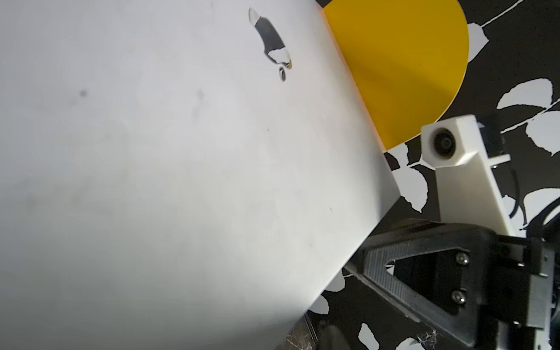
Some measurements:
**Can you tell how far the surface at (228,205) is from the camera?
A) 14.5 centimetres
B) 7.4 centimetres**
B

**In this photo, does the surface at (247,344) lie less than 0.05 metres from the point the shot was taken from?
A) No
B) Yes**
A

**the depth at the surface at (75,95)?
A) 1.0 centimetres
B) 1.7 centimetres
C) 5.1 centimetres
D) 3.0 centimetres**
C

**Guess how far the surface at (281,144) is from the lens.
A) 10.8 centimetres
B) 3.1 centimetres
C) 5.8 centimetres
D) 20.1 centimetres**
A

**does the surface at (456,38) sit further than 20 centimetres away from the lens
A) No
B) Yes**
B

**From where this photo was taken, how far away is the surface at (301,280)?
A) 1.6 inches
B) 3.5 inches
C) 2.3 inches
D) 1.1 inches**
B

